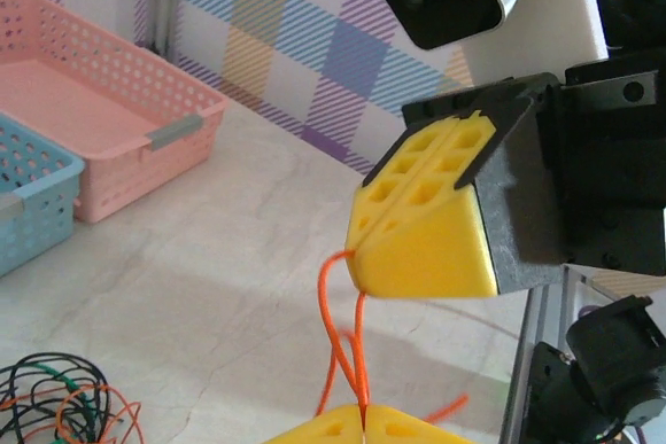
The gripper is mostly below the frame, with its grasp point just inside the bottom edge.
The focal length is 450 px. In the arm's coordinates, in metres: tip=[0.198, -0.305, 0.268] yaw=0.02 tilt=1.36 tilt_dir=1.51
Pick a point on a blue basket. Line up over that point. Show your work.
Blue basket: pixel (49, 162)
Spot straight below the gripper: below the image
Offset right in the image ≈ -0.213 m
Offset up in the image ≈ 0.293 m
Image right, in the arm's axes = (cos(yaw), sin(yaw)) = (cos(0.02), sin(0.02)) = (1.000, 0.020)
Image up, in the arm's axes = (-sin(yaw), cos(yaw)) = (-0.020, 1.000)
Move = offset right · image right + offset up · image up = -0.213 · (1.000, 0.020) + 0.293 · (-0.020, 1.000) = (-0.219, 0.289) m
Goal = tip + move = (0.198, -0.305) + (-0.219, 0.289) = (-0.021, -0.016) m
Length of the move = √((-0.219)² + 0.289²) = 0.363 m
Already lined up (within 0.02 m)? 0.363 ≥ 0.02, so no
